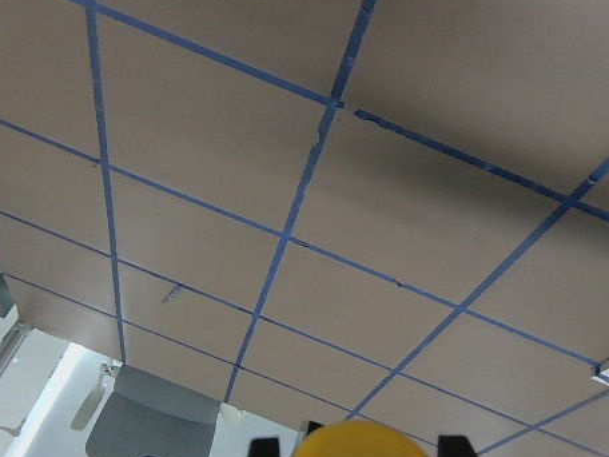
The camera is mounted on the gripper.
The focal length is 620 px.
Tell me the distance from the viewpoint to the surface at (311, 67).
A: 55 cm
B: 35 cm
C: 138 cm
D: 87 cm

A: 55 cm

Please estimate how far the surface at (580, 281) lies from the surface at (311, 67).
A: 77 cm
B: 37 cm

B: 37 cm

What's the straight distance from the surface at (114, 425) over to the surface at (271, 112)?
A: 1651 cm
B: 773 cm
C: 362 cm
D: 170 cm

D: 170 cm

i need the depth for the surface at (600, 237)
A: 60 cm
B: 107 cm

A: 60 cm

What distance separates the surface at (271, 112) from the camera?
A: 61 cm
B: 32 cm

A: 61 cm

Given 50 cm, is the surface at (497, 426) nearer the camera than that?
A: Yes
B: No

B: No

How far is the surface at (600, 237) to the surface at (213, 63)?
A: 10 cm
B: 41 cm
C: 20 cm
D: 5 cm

B: 41 cm

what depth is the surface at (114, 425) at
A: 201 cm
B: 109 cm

A: 201 cm

